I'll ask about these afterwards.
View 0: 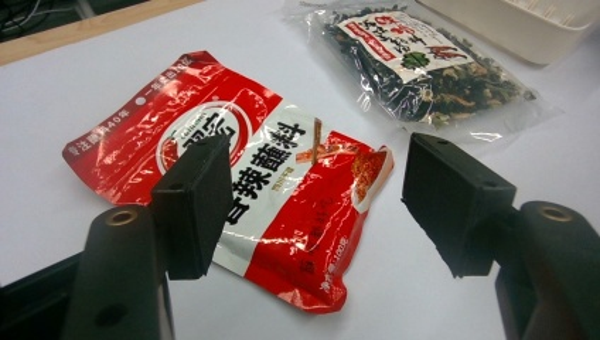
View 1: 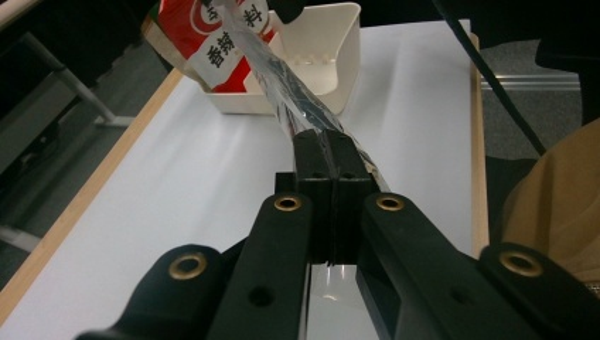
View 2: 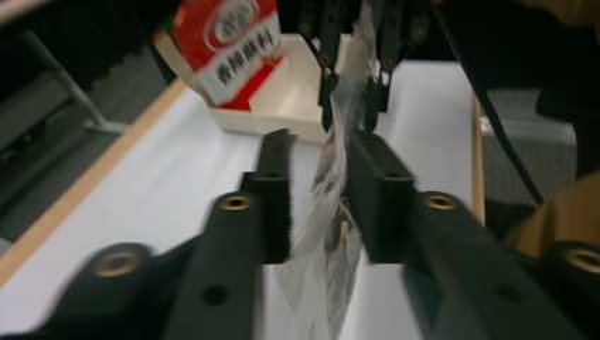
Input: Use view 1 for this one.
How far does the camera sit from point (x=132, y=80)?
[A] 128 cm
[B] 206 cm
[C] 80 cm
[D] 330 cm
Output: [B] 206 cm
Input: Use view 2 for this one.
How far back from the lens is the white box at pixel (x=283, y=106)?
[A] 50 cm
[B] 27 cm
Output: [A] 50 cm
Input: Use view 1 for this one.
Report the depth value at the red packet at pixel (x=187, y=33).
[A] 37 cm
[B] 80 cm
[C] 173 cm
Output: [A] 37 cm
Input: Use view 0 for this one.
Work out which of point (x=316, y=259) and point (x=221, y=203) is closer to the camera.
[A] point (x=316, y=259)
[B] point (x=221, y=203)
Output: [B] point (x=221, y=203)
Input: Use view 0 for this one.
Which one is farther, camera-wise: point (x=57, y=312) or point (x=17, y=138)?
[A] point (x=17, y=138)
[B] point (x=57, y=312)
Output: [A] point (x=17, y=138)
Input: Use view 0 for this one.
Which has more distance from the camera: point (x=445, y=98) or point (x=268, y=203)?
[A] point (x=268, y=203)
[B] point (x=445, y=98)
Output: [B] point (x=445, y=98)
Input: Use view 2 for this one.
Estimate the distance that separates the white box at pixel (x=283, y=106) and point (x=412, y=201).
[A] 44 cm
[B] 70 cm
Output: [A] 44 cm
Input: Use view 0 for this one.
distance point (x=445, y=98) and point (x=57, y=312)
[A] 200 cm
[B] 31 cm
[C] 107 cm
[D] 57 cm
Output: [B] 31 cm
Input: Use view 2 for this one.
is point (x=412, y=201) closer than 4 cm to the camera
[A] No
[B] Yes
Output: [A] No
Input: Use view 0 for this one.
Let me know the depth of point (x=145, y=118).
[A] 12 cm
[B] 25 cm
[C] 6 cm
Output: [B] 25 cm
